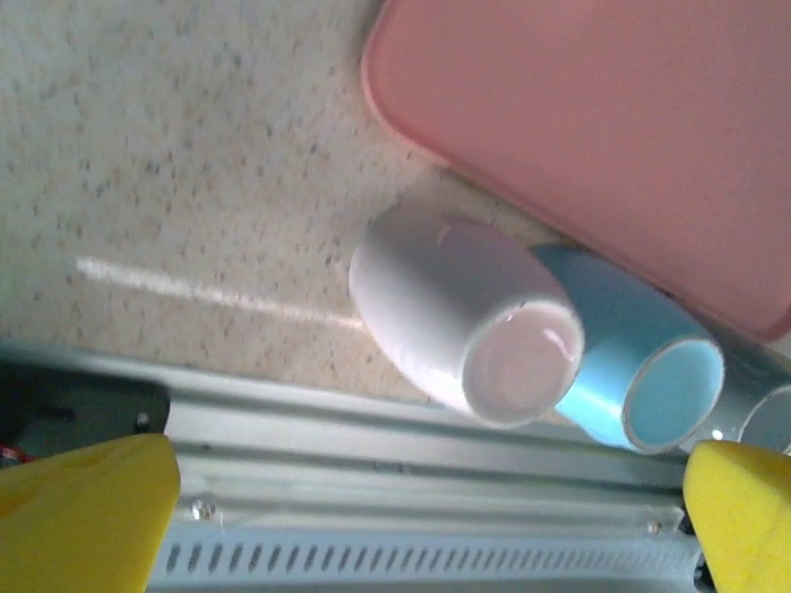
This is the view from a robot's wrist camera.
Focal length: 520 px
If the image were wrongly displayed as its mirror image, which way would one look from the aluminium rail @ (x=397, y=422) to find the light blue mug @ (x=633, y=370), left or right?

Left.

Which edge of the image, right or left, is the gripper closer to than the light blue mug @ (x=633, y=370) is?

Left.

